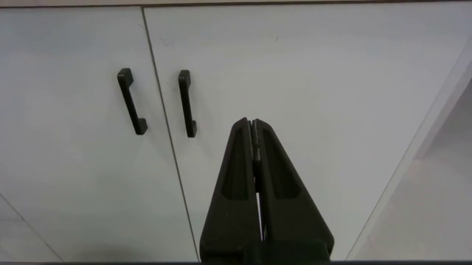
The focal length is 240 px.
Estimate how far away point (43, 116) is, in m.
0.388
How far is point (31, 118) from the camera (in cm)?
39.1
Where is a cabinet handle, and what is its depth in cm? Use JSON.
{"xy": [125, 76], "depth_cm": 30.7}
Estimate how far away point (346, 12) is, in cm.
27.4
